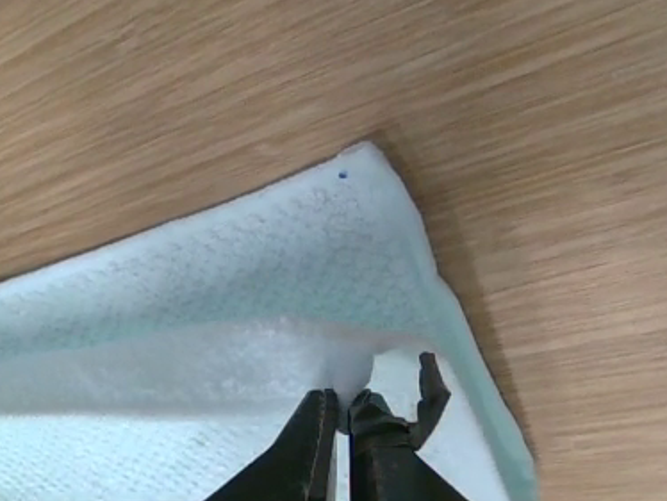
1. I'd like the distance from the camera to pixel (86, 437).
Looks like 25.5 cm.
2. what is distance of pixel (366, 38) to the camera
Roughly 16.4 cm from the viewpoint.
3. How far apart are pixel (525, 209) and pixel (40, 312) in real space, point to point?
Roughly 16.6 cm.
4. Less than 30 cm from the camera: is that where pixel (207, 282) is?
Yes
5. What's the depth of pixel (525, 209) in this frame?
Maybe 16.8 cm.
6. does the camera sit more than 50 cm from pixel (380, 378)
No
